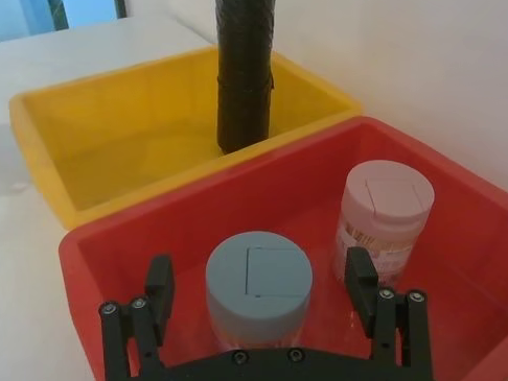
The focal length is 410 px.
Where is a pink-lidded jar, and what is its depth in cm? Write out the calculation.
Position in the image: (388, 196)
Edge pixels: (340, 217), (422, 229)
Size in pixels = sqrt((422 - 340)^2 + (229 - 217)^2) = 83 px
Physical size ≈ 4.5 cm
Distance = focal length * physical size / size in pixels = 410 * 4.5 / 83 = 22.2 cm
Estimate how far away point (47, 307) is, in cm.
26.3
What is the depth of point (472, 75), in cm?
29.7
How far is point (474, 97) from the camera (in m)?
0.302
